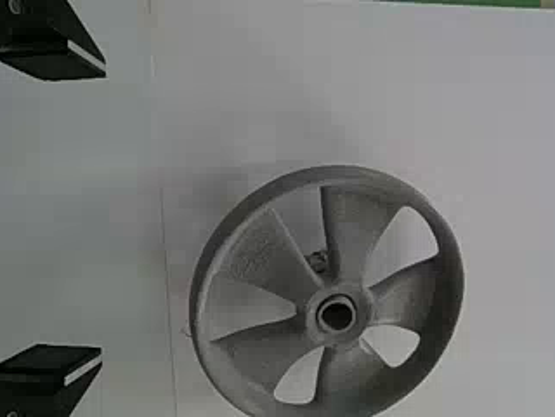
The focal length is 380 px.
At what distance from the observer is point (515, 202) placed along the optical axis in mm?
465

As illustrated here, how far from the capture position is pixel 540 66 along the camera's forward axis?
0.423 meters

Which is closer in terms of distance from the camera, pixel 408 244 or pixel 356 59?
pixel 356 59

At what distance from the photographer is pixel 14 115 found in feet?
1.373

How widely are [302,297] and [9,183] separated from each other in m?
0.365

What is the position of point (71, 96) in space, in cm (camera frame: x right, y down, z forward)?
(-22.7, -12.4, 41.5)

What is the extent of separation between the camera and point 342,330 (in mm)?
368

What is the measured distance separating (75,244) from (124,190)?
0.094 meters

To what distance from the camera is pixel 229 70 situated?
41.3 cm

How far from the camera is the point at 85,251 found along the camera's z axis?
18.20 inches

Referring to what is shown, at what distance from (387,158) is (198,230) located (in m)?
0.244

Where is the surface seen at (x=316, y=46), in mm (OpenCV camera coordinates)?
(43, -177, 409)

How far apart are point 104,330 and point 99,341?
0.018m

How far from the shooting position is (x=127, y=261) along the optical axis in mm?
468

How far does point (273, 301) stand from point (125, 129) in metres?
0.275

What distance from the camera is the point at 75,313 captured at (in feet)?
1.587

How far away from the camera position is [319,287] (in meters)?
0.354

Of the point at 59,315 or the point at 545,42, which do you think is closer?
the point at 545,42

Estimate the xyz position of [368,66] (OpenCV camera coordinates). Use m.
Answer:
(0.102, -0.158, 0.417)

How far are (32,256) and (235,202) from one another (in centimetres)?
26.1

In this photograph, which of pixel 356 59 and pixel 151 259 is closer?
pixel 356 59
